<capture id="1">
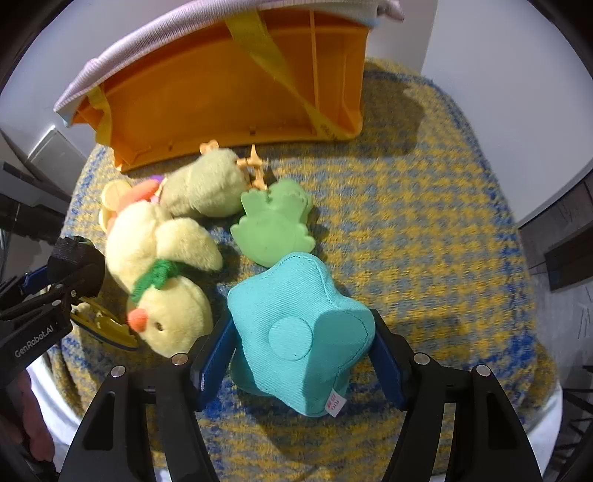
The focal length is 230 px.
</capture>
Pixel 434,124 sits 17 centimetres from the camera.
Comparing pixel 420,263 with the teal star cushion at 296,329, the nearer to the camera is the teal star cushion at 296,329.
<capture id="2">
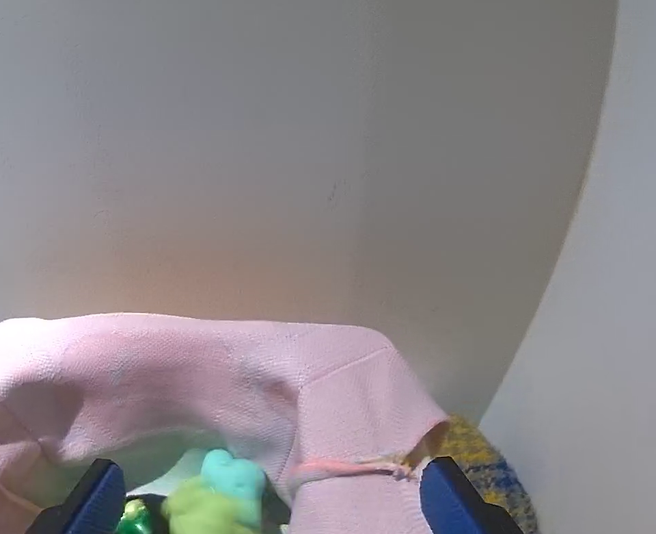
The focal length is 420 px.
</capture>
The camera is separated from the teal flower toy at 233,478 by 24 centimetres.
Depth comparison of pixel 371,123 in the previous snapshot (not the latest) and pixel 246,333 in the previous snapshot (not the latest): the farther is pixel 371,123 in the previous snapshot (not the latest).
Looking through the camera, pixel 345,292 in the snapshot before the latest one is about 13 centimetres away.
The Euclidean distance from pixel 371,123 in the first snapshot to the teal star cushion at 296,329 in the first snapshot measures 18 centimetres.
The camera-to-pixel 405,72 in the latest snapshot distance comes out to 27 centimetres.
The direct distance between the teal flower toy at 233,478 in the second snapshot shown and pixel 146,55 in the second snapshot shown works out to 29 centimetres.
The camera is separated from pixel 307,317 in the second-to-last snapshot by 9 centimetres.
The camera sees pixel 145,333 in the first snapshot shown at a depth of 10 centimetres.
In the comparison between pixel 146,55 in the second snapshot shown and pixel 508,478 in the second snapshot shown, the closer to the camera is pixel 146,55 in the second snapshot shown.
